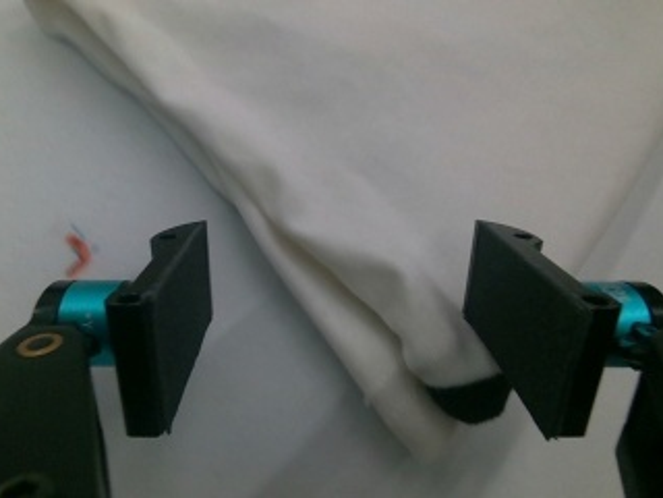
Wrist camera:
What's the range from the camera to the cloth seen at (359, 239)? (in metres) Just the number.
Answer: 0.099
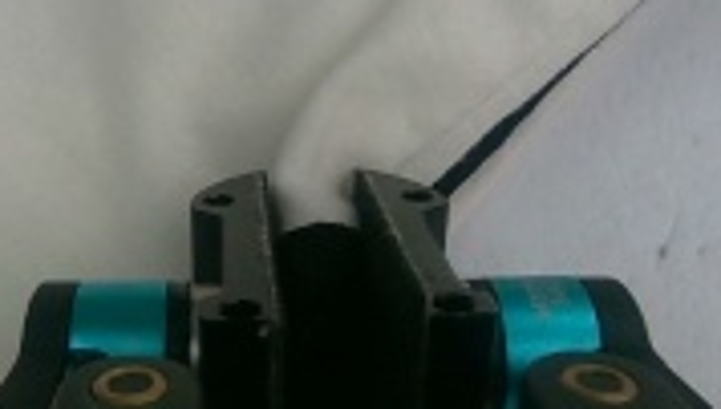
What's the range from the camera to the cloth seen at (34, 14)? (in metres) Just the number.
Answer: 0.116
